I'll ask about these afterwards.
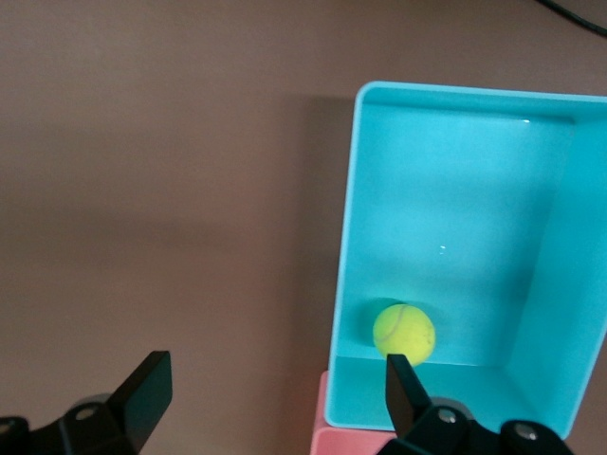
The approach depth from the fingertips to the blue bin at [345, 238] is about 14.5 cm.
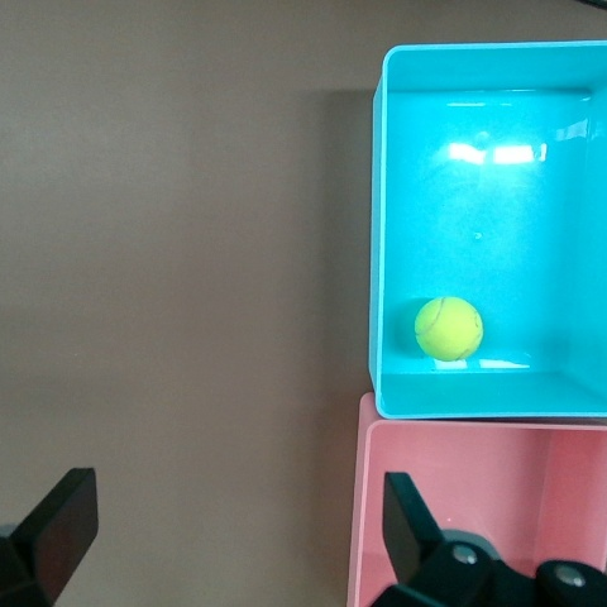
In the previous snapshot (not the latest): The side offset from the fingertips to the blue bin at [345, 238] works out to 4.5 cm right.
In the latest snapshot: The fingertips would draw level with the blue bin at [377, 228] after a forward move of 31.5 cm.
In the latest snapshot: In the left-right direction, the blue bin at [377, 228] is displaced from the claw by 11.0 cm right.
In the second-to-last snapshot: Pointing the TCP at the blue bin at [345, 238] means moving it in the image up.
